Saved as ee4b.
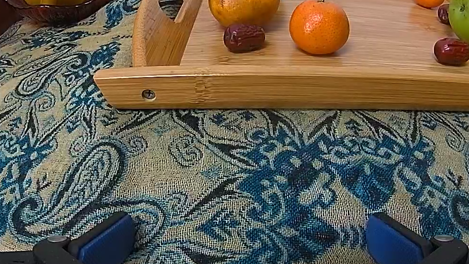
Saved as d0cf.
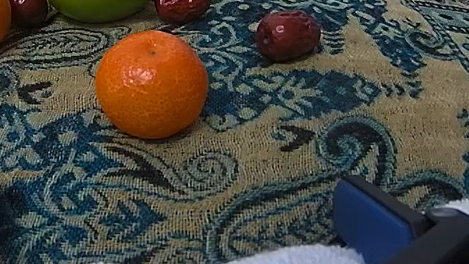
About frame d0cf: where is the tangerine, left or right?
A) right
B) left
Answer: B
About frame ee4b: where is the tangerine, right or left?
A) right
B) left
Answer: A
